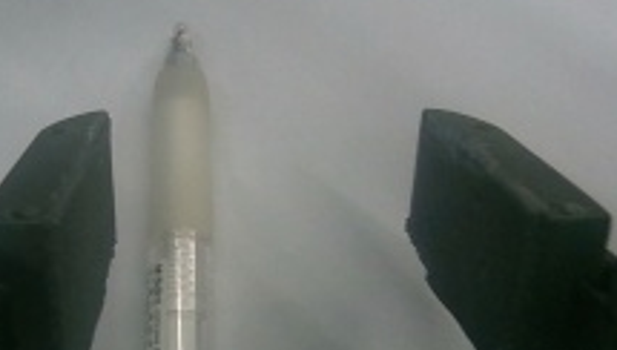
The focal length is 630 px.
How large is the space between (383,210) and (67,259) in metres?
0.067

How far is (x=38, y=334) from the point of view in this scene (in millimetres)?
68

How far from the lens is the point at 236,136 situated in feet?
0.424

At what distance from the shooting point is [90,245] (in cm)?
8.1

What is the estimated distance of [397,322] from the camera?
111mm

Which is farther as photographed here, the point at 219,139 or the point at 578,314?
the point at 219,139

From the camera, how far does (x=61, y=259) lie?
0.068 m

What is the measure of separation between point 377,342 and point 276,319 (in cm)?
1.7

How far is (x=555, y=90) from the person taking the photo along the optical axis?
5.61 inches

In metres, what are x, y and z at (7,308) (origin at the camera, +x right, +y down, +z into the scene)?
(-0.034, 0.015, 0.066)

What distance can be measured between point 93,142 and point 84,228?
1.4 cm

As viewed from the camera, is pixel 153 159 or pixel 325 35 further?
pixel 325 35

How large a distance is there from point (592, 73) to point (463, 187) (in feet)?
0.247

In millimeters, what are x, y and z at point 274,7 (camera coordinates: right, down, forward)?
(-9, -41, 150)

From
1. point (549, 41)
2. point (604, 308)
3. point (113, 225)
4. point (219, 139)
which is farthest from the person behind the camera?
point (549, 41)

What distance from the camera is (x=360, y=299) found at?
113mm

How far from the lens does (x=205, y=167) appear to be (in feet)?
0.389

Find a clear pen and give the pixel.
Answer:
[176, 294]
